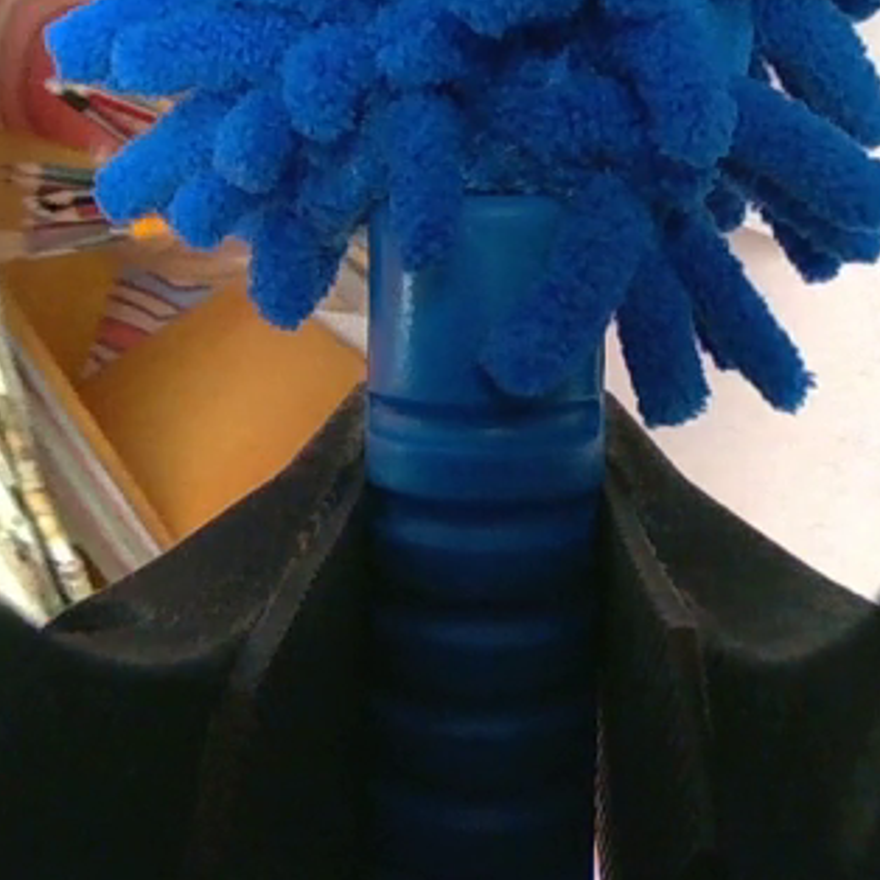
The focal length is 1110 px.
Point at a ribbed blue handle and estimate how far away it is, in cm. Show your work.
Pixel: (483, 477)
Edge pixels: (376, 574), (592, 574)
Size in pixels = 592 - 376 = 216 px
Actual size ≈ 2.1 cm
Depth = focal length * actual size / size in pixels = 1110 * 2.1 / 216 = 10.8 cm
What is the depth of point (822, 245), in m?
0.11
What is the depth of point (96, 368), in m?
0.60
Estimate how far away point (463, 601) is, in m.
0.10
